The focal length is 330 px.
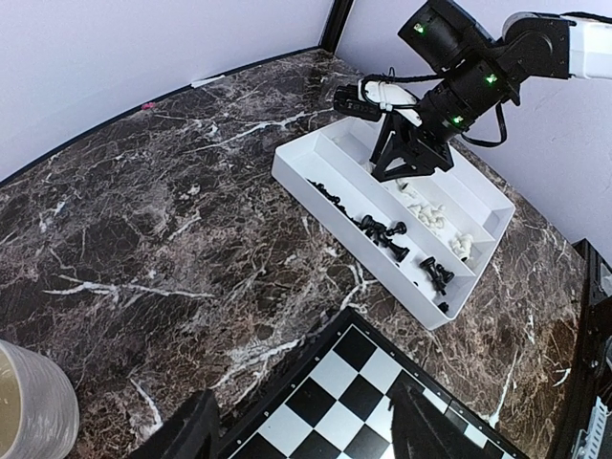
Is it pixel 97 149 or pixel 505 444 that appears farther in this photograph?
pixel 97 149

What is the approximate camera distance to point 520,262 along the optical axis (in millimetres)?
413

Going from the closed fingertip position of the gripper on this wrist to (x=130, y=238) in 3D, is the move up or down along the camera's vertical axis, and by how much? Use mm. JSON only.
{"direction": "up", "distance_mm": 47}

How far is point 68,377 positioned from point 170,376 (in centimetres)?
9.4

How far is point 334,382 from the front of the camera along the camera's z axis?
0.833 ft

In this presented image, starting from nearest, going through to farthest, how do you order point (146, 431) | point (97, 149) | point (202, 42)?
point (146, 431) → point (97, 149) → point (202, 42)

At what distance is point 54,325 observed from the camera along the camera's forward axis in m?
0.231

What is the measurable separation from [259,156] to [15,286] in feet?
1.044

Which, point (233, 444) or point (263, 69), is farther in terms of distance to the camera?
point (263, 69)

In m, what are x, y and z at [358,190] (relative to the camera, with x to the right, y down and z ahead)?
(0.075, -0.050, 0.403)

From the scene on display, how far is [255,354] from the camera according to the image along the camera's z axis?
26.9 cm

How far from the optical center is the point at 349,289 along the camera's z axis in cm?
32.6

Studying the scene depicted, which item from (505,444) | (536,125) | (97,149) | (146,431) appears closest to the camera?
(146,431)

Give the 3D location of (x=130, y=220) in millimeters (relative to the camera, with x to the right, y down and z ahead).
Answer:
(-173, -11, 309)

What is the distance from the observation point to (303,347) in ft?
0.926

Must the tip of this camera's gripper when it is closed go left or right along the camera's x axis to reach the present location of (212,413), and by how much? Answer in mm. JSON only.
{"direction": "left", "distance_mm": 26}

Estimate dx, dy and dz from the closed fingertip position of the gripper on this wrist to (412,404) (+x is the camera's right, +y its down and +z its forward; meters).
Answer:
(0.028, -0.007, -0.016)

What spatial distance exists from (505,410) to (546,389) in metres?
0.089

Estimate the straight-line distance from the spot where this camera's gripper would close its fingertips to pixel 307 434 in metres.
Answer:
0.169

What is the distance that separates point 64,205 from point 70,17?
0.711 ft

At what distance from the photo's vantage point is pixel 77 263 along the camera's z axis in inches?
10.59

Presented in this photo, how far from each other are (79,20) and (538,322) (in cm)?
69.9

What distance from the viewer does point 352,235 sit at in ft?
1.094

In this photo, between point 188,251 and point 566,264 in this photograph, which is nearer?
point 188,251

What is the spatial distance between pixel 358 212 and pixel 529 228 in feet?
1.100

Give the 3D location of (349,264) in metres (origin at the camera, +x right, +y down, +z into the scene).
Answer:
(0.054, 0.035, 0.342)

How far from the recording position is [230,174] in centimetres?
37.4
